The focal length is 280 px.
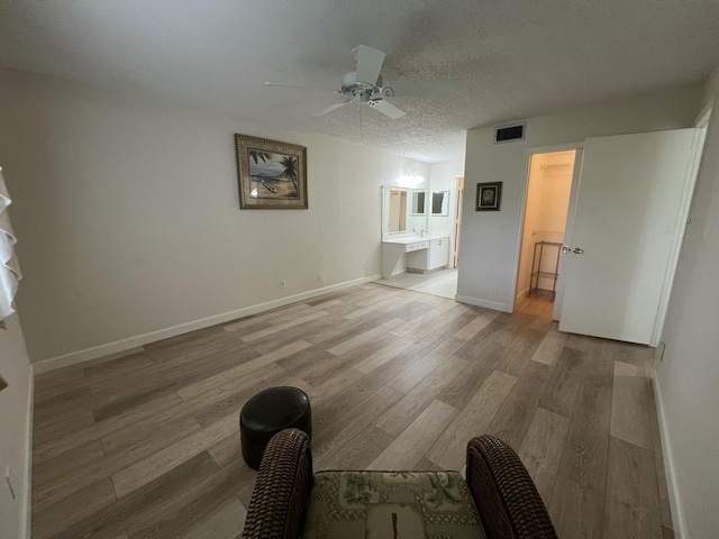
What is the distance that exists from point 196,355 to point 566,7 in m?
3.72

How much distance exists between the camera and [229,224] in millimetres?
3469

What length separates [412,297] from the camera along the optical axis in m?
4.55

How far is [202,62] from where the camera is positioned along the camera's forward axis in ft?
6.83

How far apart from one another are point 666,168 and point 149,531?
14.6ft

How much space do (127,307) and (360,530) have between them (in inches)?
122

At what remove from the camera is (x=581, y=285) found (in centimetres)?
309

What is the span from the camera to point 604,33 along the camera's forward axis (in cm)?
172

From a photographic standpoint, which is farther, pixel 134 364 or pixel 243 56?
pixel 134 364

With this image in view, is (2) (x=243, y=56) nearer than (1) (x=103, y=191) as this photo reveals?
Yes

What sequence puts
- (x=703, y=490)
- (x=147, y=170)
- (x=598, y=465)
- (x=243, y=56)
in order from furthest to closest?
(x=147, y=170) > (x=243, y=56) > (x=598, y=465) > (x=703, y=490)

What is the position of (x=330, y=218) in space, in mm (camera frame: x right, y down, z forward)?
(-472, -842, 4625)

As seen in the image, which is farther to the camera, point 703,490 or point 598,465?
point 598,465

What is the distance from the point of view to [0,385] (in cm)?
93

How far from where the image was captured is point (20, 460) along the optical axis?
1.44 metres

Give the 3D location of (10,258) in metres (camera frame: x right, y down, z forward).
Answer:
(-1.59, -0.05, 1.28)

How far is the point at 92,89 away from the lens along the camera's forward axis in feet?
8.11

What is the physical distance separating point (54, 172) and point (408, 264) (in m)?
5.44

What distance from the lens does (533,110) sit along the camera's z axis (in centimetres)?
308

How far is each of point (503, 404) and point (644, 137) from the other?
110 inches

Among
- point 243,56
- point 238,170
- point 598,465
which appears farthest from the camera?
point 238,170

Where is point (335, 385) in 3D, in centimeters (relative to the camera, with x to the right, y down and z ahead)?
(-19, 94, 226)

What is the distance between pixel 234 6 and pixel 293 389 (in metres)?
2.20
